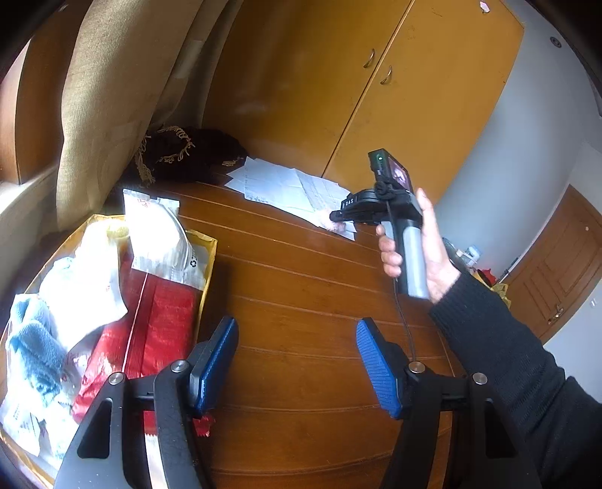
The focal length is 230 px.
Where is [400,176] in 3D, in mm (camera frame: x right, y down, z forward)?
(161, -129, 322)

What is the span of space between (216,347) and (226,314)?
16.4cm

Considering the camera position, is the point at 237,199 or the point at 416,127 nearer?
the point at 237,199

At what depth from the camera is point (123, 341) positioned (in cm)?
10.6

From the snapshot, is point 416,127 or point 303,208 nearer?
point 303,208

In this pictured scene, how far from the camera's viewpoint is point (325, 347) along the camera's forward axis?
263 millimetres

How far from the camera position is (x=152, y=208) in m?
0.195

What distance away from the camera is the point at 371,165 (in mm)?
322

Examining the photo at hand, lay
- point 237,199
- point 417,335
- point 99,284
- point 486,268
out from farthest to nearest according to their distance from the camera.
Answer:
point 486,268 > point 237,199 > point 417,335 > point 99,284

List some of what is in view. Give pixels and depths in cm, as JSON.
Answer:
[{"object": "fringed dark cloth", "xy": [187, 154], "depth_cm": 40.2}]

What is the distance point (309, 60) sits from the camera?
438 millimetres

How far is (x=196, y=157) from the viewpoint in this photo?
42.1 centimetres

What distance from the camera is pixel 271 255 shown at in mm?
346

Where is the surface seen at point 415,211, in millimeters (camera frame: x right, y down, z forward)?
(155, -63, 271)

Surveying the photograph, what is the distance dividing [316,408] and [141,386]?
18.9 cm

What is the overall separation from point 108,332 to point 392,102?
2.470ft

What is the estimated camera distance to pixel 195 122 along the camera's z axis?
1.703 feet

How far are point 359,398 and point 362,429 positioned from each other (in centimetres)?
3.9
